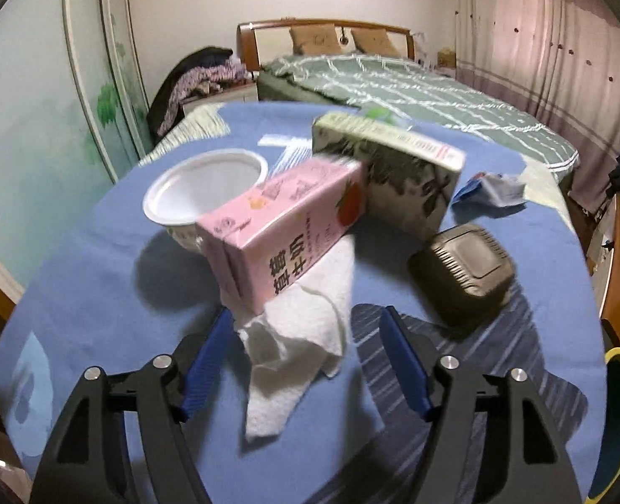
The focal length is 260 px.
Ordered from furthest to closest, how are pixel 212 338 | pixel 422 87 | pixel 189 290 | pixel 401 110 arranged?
1. pixel 422 87
2. pixel 401 110
3. pixel 189 290
4. pixel 212 338

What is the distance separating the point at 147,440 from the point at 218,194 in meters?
0.20

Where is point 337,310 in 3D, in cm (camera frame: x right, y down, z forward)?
(1.5, 3.1, 13.5)

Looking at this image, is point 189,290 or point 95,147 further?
point 95,147

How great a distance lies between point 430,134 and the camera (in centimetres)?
30.0

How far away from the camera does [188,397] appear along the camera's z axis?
6.2 centimetres

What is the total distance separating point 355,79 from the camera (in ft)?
4.52

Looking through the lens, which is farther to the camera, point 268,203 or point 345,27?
point 345,27

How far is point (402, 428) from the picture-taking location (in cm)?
10.9

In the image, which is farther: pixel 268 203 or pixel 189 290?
pixel 189 290

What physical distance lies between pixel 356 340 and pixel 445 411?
95 millimetres

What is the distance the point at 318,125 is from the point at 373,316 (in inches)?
5.75

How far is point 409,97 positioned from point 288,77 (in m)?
0.84

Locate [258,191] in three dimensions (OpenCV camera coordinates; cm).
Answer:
(-2.9, -3.5, 14.4)

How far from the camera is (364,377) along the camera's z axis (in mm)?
131

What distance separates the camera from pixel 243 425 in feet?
0.37

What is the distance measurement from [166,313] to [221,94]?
1.92 metres

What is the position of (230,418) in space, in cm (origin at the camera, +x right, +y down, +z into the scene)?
(-4.3, 9.2, 11.5)

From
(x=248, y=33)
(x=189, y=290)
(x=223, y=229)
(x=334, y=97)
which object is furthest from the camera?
(x=248, y=33)

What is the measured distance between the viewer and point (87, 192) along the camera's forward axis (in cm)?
55.4

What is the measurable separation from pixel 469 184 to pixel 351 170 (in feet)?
0.42

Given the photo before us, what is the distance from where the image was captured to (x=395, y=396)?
0.12 meters

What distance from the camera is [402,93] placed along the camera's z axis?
1198mm
